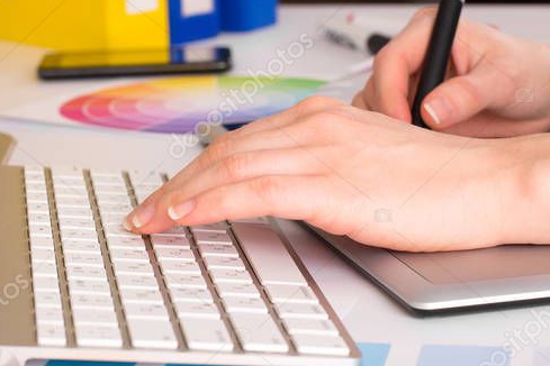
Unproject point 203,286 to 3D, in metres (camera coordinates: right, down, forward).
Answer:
(-0.04, 0.05, 0.58)

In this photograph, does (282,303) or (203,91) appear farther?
(203,91)

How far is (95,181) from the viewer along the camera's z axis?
2.45 feet

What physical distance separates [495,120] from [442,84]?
0.08 m

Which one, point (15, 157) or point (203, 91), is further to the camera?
point (203, 91)

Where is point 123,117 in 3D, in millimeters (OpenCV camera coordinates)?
(-135, -58, 987)

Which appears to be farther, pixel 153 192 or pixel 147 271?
pixel 153 192

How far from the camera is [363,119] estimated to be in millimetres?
696

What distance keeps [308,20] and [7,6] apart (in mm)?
378

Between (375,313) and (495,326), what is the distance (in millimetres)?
61

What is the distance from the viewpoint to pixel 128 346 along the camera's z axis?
0.51 metres

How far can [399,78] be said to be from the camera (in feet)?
2.86

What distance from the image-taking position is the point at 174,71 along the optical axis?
1154 mm

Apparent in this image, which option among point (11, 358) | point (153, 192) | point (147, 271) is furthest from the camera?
point (153, 192)

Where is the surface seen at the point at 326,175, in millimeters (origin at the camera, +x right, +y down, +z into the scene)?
(29, -4, 649)

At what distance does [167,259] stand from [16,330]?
0.42ft

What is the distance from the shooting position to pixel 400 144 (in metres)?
0.67

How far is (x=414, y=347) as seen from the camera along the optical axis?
0.55 m

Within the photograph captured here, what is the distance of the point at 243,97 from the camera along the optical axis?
1056 millimetres

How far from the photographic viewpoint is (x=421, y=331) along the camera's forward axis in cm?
57

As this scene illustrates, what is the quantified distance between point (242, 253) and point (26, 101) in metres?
0.48

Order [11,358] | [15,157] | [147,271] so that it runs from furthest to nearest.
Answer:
[15,157] → [147,271] → [11,358]

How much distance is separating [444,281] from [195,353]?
0.16m
